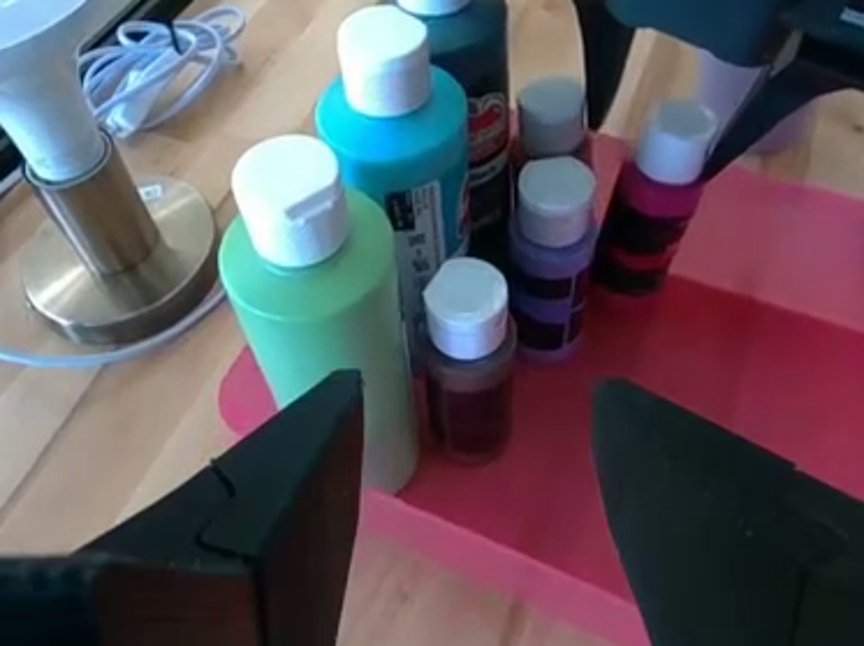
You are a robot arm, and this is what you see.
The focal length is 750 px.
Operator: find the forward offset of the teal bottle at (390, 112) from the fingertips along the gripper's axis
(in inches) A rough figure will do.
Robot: about 5 in
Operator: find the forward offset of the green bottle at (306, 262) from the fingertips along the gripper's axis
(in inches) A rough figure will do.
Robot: about 3 in
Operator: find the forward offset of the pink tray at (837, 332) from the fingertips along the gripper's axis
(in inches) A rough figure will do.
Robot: about 8 in
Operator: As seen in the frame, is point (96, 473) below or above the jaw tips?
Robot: below
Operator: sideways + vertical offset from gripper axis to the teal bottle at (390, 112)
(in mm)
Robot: 16 mm to the left / 24 mm up
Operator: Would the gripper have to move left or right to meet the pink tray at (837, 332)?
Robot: right
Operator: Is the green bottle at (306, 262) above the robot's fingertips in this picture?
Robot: yes
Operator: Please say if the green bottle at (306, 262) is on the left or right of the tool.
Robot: left
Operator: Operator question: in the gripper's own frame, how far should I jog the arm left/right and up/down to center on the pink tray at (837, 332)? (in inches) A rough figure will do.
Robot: 7 in to the right / 3 in down
